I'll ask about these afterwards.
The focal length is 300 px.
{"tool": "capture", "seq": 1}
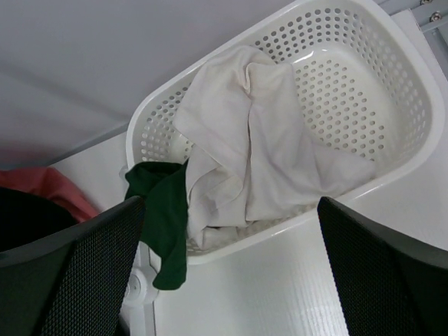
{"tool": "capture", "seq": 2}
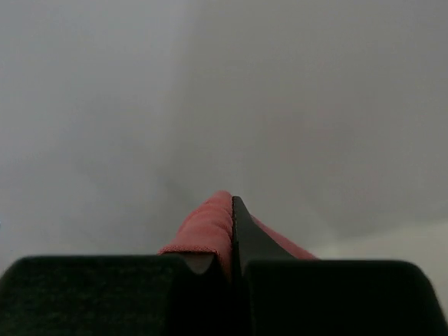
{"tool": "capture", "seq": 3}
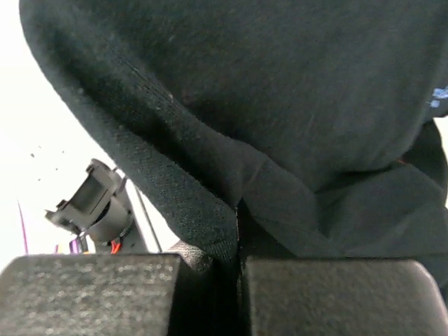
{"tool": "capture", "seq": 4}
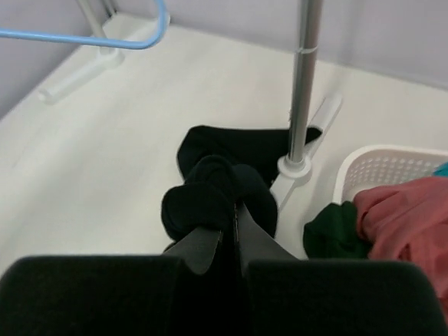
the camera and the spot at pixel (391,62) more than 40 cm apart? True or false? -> true
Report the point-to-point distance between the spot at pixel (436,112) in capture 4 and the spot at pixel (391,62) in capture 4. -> 13.7 cm
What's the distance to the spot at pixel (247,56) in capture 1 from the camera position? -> 36.8 cm
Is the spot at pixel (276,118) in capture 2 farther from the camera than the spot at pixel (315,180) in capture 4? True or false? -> false
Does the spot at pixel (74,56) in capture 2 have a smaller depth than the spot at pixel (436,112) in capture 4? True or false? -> true
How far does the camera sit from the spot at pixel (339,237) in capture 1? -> 12.4 cm
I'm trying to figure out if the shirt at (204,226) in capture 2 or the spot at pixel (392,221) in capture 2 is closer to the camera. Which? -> the shirt at (204,226) in capture 2
